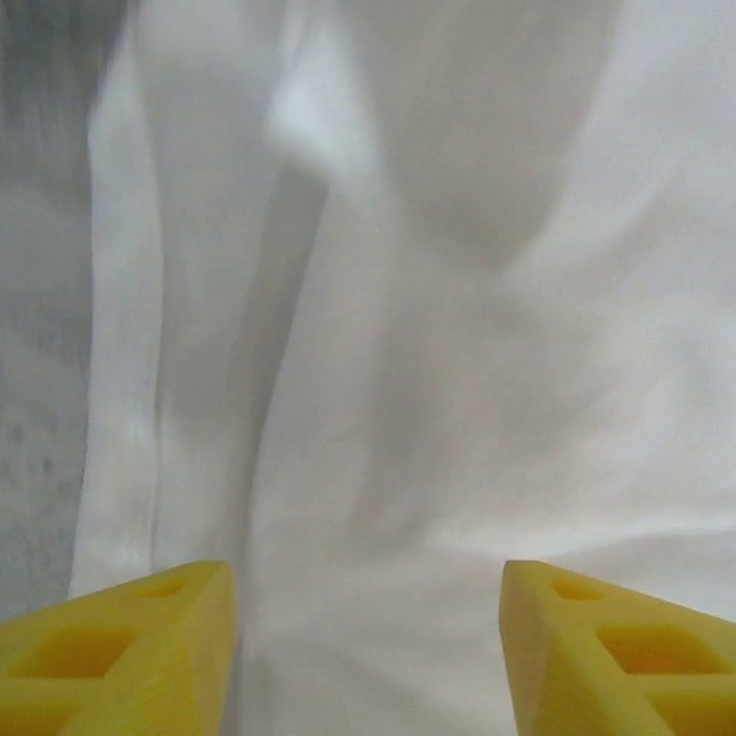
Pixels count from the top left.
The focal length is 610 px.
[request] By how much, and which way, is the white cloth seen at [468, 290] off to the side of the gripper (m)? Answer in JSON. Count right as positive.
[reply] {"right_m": 0.022}
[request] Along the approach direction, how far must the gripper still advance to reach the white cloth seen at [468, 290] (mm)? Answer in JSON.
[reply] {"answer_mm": 59}
